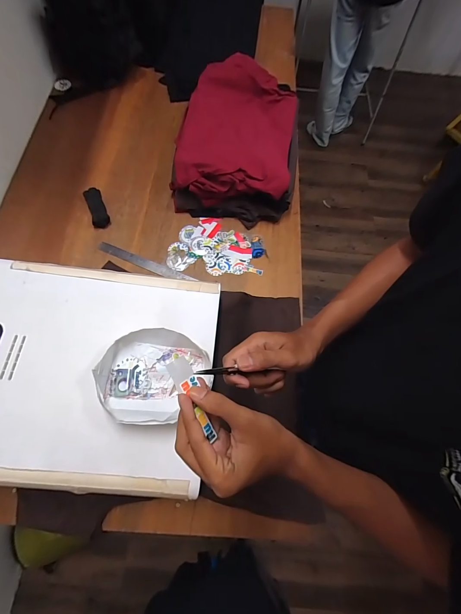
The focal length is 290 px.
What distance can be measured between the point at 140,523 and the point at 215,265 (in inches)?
24.48

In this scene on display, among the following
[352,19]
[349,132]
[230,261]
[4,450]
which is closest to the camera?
[4,450]

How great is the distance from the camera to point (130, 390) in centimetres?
51.6

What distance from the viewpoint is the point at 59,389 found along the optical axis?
1.697 feet

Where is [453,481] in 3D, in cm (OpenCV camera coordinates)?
(18.7, 14.7, 24.2)

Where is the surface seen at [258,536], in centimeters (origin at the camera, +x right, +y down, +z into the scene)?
(5.7, 46.4, 58.2)

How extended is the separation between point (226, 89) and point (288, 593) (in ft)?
6.278

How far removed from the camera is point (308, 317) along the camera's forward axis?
157.6 centimetres

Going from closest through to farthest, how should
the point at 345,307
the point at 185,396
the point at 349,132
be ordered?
the point at 185,396 < the point at 345,307 < the point at 349,132

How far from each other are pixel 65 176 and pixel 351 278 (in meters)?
1.532

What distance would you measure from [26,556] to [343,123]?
295.1cm

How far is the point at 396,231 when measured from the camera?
1913 millimetres

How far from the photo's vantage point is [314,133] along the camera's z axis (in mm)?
2080

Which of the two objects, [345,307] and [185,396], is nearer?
[185,396]

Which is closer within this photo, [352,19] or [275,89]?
[275,89]

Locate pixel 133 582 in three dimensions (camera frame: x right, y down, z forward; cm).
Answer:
(-40.3, 114.1, 119.2)

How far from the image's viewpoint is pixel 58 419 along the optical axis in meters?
0.498

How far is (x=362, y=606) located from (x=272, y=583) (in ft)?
1.229

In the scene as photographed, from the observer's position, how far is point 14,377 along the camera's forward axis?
520mm

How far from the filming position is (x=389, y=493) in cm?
32.2

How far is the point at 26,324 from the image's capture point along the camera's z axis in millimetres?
552

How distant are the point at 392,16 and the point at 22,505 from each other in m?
2.518

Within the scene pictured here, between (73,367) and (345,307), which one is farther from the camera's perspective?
(73,367)
